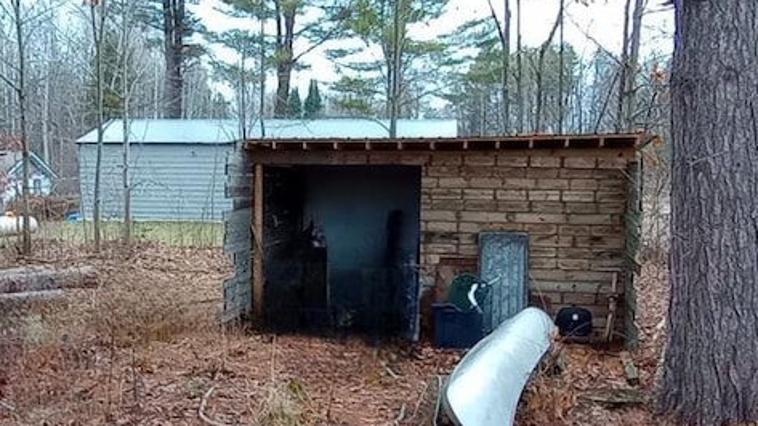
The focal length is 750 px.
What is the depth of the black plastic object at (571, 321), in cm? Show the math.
Opposite edges: (554, 322), (592, 322)
True size: about 35.5 cm
Size in the image = 592 - 554 = 38 px
Depth = focal length * true size / size in the image = 750 * 35.5 / 38 = 700.7 cm
